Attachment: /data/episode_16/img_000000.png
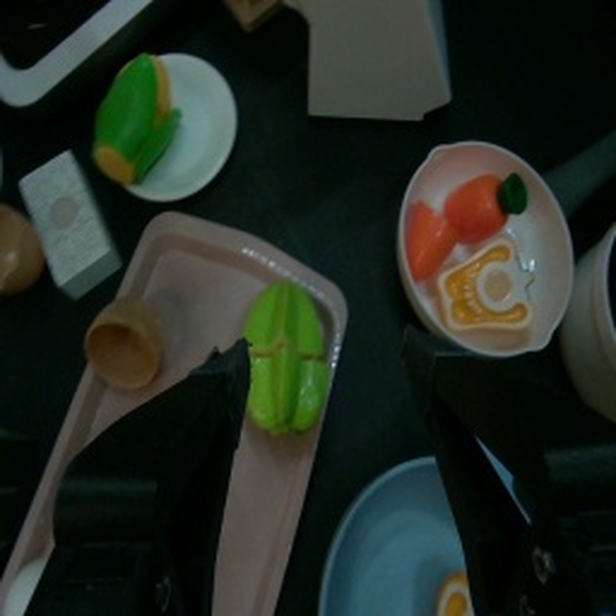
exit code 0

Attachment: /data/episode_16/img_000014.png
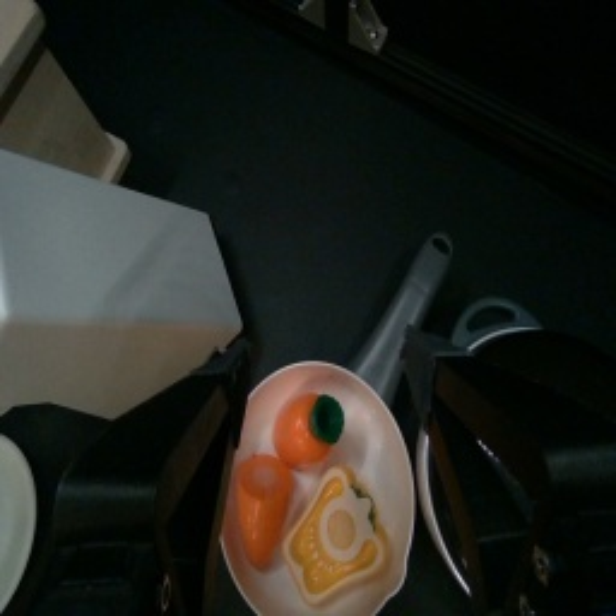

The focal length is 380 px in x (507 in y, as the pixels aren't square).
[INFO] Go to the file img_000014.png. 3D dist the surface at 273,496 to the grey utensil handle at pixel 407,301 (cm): 11.9
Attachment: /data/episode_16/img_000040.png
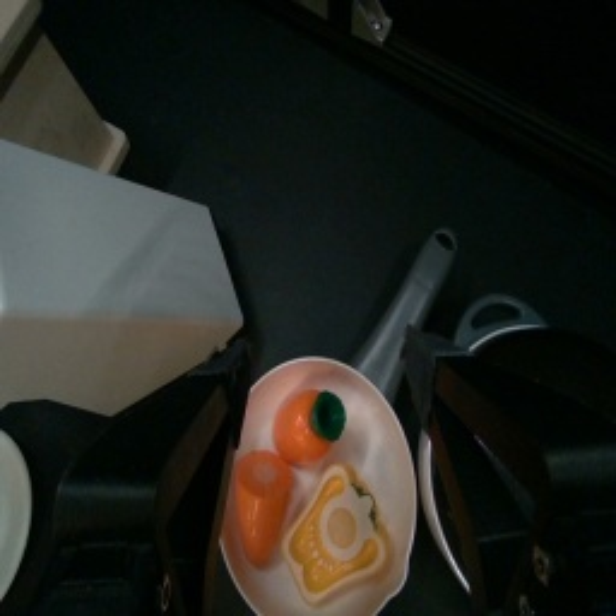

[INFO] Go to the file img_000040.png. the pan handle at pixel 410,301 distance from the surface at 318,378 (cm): 6.6
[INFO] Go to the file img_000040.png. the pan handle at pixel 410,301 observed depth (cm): 23.3
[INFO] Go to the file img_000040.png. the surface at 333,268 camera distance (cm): 27.6
